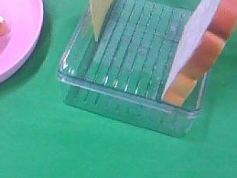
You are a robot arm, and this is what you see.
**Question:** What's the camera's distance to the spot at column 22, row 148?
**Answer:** 41 centimeters.

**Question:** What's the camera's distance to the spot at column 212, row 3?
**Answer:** 41 centimeters.

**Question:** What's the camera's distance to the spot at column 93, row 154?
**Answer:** 42 centimeters.

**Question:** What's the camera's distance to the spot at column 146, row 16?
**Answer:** 54 centimeters.

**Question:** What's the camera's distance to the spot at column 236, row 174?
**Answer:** 42 centimeters.

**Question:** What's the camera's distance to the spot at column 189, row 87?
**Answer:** 43 centimeters.

